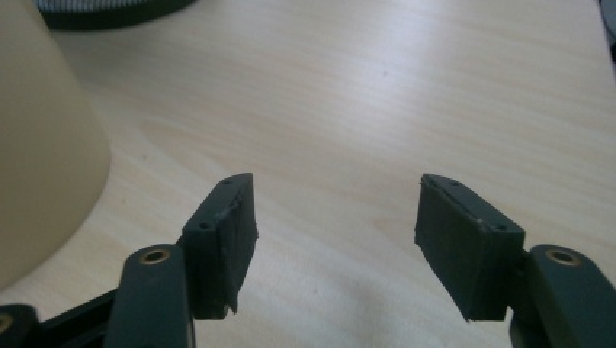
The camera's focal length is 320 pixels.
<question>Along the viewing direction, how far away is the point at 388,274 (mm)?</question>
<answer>153</answer>
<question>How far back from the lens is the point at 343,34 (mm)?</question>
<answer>257</answer>
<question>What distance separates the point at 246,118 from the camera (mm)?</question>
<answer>202</answer>
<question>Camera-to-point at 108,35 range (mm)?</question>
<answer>252</answer>
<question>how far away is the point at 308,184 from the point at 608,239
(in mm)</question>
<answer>162</answer>
